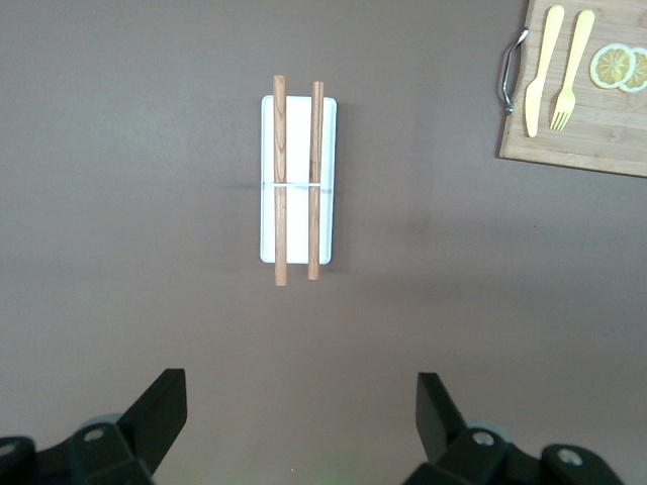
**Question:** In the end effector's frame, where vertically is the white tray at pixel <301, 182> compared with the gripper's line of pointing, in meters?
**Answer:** Up 0.116m.

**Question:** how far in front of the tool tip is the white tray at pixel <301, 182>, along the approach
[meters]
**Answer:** ~0.364m.

